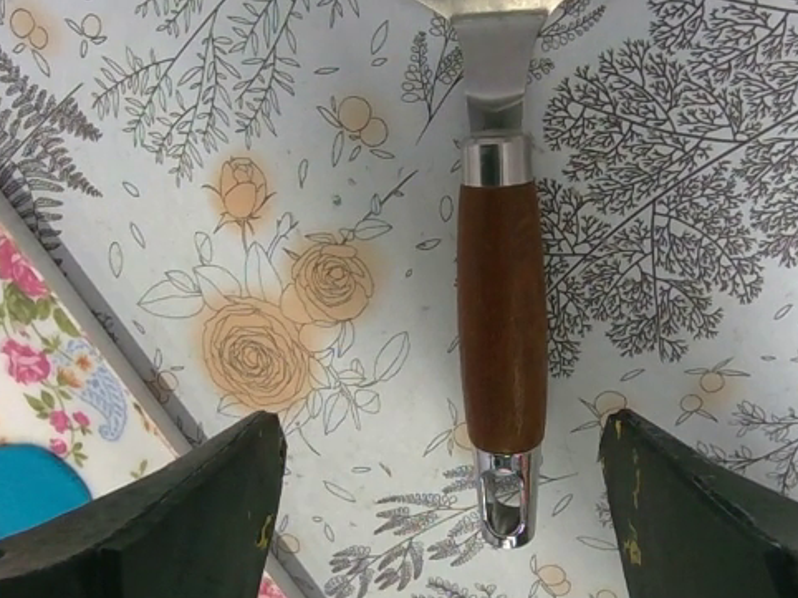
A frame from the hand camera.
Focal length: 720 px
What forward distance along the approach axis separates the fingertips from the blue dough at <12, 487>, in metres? The blue dough at <12, 487> is 0.054m ahead.
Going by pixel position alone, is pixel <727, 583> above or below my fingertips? Pixel <727, 583> appears below the fingertips in the photo.
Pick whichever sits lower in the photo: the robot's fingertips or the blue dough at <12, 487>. In the photo, the blue dough at <12, 487> appears lower than the robot's fingertips.
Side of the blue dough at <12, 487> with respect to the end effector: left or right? Left!
